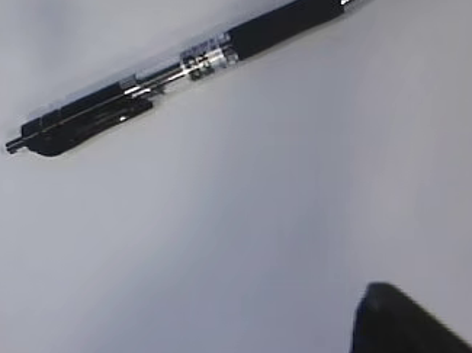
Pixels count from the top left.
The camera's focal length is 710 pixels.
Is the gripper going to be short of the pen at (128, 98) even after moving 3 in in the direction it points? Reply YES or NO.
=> YES
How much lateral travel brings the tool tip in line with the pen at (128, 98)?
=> 10 mm left, roughly.
